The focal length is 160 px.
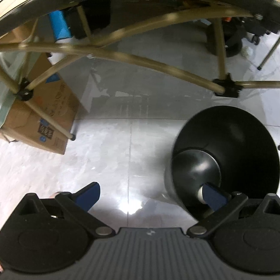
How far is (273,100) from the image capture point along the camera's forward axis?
1.796 feet

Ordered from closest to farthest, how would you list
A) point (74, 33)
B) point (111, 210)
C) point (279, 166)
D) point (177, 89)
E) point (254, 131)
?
point (279, 166) < point (254, 131) < point (111, 210) < point (177, 89) < point (74, 33)

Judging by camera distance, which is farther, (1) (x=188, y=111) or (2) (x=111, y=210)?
(1) (x=188, y=111)

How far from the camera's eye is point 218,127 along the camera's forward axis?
1.114 ft

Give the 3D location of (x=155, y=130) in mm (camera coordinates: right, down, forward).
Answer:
(51, -32, 545)

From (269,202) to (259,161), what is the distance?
0.27 metres

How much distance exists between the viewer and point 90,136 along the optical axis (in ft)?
1.82

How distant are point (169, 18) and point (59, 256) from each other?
19.8 cm

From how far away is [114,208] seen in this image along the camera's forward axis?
0.48 meters

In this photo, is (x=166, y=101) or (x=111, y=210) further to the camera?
(x=166, y=101)

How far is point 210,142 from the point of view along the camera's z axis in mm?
442

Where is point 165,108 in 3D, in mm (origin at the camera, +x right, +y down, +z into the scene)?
(92, -116, 567)

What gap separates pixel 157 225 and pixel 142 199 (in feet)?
0.34

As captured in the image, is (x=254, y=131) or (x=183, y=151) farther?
(x=183, y=151)

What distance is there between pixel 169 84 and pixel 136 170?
34.9 centimetres

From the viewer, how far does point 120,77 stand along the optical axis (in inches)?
24.53

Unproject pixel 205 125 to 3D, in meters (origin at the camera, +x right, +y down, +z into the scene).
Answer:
(0.147, -0.033, 0.339)

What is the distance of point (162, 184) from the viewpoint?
19.32 inches

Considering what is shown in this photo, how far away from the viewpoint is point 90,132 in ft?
1.84

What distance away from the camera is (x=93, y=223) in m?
0.07

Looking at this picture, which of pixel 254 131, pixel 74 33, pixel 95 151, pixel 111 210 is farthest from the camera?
pixel 74 33

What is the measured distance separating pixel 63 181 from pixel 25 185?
0.20 m

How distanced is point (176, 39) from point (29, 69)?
68.0 cm
